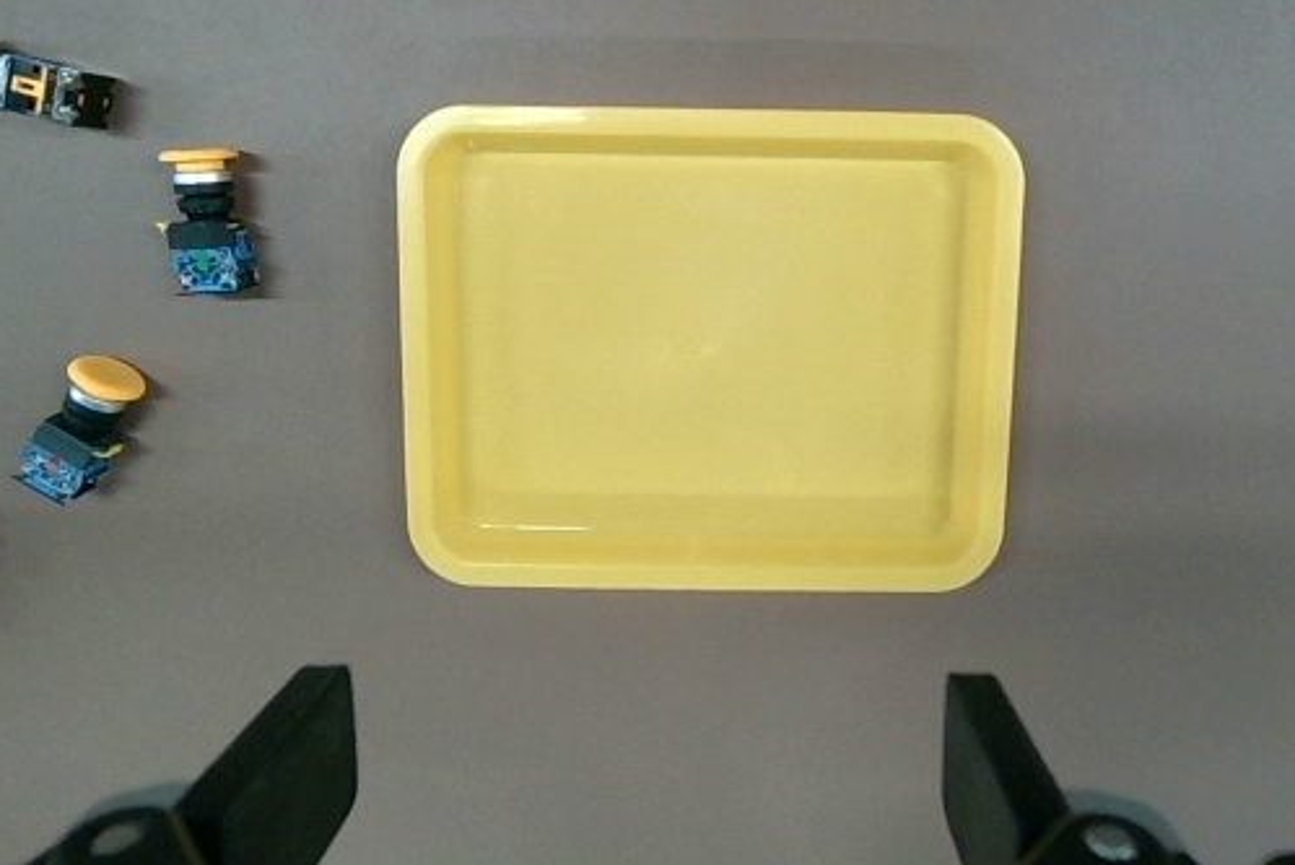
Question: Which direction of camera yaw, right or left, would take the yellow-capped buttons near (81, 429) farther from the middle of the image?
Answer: right

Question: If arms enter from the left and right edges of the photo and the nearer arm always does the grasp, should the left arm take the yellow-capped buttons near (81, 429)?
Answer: yes

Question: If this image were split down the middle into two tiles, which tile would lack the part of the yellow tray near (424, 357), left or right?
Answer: right

